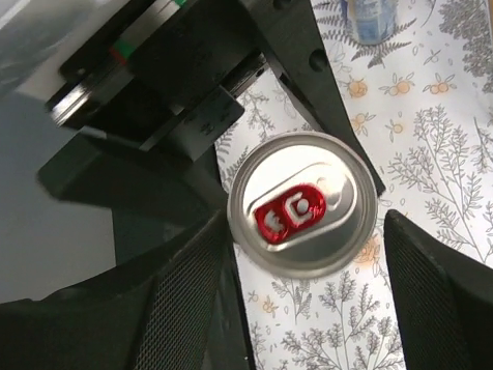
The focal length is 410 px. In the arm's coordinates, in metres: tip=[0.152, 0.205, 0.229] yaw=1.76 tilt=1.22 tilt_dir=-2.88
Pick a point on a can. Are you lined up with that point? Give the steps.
Can: at (301, 203)
Going straight down, the gripper lands at: (304, 218)
Error right in the picture ≈ 0.002 m
Error up in the picture ≈ 0.004 m
Picture right, in the arm's axes = (cos(yaw), sin(yaw)) = (cos(1.76), sin(1.76)) = (-0.188, 0.982)
Picture up, in the arm's axes = (-sin(yaw), cos(yaw)) = (-0.982, -0.188)
Move = error right * picture right + error up * picture up = 0.002 * (-0.188, 0.982) + 0.004 * (-0.982, -0.188) = (-0.004, 0.001) m
Goal = tip + move = (0.152, 0.205) + (-0.004, 0.001) = (0.148, 0.206) m
Distance to move = sqrt((-0.004)^2 + 0.001^2) = 0.004 m
Lined up (within 0.02 m)? 0.004 < 0.02, so yes
